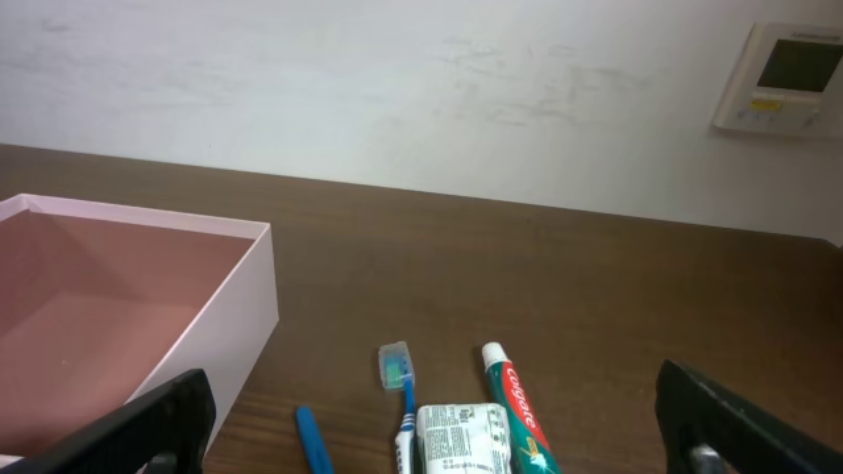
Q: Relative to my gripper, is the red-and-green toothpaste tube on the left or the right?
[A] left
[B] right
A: B
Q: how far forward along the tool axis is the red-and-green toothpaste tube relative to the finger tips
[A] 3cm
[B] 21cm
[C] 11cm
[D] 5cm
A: C
